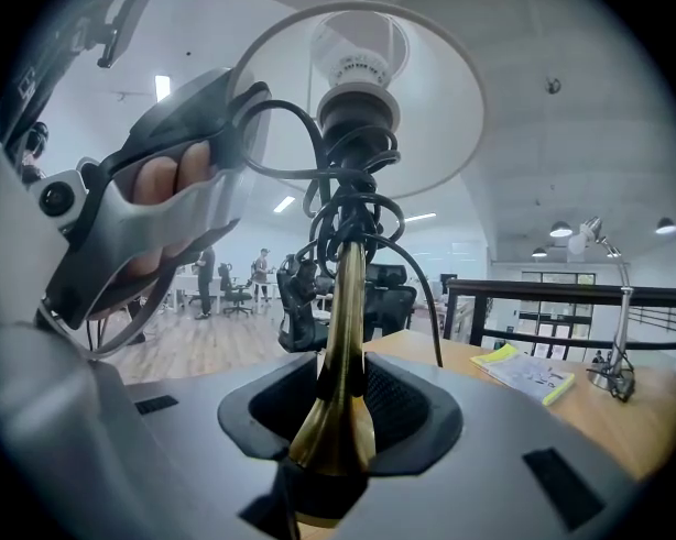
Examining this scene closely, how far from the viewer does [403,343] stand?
567 millimetres

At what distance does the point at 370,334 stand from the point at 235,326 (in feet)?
8.40

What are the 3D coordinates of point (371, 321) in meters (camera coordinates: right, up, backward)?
(0.276, -0.427, -1.328)

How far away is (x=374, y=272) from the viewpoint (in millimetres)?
1138

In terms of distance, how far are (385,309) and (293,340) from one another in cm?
78.5

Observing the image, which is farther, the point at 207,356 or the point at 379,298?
the point at 207,356

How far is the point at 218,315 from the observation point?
314.4 cm

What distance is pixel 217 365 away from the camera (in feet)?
4.52

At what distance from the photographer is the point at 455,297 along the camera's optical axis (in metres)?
0.75

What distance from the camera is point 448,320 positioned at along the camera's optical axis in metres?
0.76

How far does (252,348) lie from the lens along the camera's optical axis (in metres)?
1.93

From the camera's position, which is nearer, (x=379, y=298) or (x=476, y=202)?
(x=379, y=298)

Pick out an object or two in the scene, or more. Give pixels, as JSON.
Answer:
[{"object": "brass stem", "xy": [345, 311]}, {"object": "black cord", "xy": [316, 229]}]

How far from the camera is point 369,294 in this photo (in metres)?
1.25

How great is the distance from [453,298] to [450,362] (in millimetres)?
456

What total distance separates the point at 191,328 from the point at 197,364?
4.186 ft

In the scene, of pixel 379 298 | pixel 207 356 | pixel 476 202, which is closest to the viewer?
pixel 379 298

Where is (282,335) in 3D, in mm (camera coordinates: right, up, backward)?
(-488, -578, -1371)
